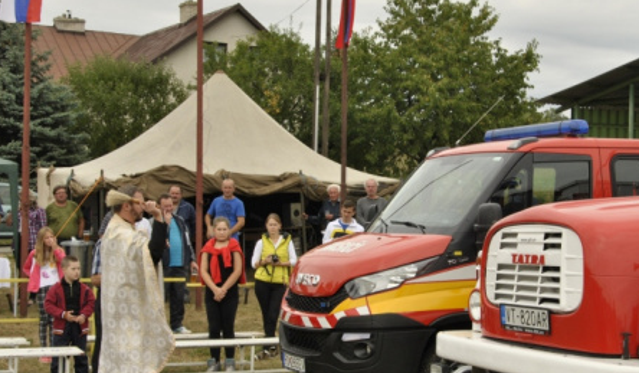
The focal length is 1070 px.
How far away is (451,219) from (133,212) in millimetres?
2613

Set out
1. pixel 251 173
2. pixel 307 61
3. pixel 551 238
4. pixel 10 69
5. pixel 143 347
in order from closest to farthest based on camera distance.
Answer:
pixel 551 238 → pixel 143 347 → pixel 251 173 → pixel 10 69 → pixel 307 61

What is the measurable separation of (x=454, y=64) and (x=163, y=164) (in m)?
21.9

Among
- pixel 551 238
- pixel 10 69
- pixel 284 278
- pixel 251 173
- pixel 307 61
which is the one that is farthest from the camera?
pixel 307 61

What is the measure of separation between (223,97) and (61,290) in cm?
1344

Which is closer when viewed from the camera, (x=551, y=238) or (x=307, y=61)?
(x=551, y=238)

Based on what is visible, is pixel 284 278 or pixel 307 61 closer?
pixel 284 278

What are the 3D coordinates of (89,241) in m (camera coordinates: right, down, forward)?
(-4.31, 1.03, 20.50)

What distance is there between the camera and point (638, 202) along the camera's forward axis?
19.7 ft

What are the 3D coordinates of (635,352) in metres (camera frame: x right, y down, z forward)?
(1.60, 0.84, 5.31)

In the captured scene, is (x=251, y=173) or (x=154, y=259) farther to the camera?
(x=251, y=173)

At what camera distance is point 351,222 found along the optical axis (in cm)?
1457

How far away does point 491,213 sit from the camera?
8082 mm

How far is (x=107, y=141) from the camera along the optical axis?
145 feet

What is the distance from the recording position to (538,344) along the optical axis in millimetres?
5860

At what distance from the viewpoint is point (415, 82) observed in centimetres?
4023

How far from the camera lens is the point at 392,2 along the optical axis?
43540 mm

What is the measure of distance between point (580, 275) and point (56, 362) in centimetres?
734

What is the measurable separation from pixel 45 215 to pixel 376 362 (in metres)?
11.6

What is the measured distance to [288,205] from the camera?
24.3 metres

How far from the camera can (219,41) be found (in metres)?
59.5

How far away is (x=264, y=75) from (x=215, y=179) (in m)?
23.8

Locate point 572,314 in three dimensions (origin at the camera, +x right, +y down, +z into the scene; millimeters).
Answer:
(1340, 680, 5598)
